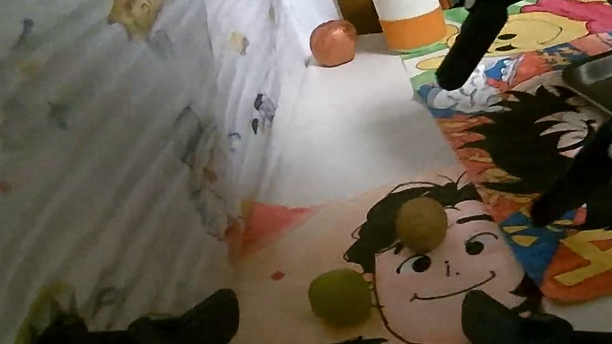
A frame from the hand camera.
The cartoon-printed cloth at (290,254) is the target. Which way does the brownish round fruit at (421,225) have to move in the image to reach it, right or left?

left

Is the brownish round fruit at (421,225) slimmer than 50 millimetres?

yes

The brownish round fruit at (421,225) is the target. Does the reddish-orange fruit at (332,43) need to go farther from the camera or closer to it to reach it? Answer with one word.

closer

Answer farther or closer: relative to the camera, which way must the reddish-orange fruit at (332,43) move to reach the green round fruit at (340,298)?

closer

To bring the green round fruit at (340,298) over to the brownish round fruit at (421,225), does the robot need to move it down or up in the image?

up

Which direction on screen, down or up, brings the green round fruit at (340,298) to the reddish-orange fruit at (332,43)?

up

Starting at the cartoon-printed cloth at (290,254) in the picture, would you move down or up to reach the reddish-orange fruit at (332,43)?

up

